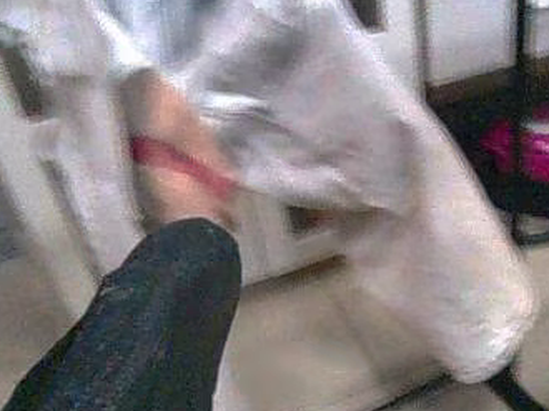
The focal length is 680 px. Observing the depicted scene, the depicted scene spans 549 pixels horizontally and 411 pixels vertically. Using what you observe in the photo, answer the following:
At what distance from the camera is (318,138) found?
21.56 inches

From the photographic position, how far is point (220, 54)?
1.724ft

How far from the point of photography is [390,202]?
576 millimetres

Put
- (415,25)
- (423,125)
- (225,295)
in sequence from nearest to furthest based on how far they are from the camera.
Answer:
(225,295), (423,125), (415,25)

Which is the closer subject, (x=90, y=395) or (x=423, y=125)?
(x=90, y=395)

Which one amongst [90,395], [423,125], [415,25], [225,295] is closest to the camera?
[90,395]

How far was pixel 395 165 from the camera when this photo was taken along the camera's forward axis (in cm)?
54.2

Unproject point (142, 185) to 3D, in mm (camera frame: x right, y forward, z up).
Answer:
(-103, 549, 15)

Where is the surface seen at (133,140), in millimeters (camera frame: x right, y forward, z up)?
(-107, 533, 49)

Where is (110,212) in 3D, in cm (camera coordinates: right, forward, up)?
(-13.4, 57.9, -0.6)

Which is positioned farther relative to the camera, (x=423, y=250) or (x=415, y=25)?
(x=415, y=25)

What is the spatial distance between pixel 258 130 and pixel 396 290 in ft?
0.690

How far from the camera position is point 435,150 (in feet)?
1.711

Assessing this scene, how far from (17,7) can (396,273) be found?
15.54 inches

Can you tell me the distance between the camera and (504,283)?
1.948 feet

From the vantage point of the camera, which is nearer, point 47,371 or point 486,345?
point 47,371

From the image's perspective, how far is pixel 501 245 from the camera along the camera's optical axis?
1.918ft

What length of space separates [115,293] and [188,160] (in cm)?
45.8

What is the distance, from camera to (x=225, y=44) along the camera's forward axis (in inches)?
20.64

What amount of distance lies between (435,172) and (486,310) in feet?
0.491

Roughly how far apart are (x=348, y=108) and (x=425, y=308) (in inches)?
8.36

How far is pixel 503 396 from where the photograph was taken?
957mm

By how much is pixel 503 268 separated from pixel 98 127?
36.3 cm
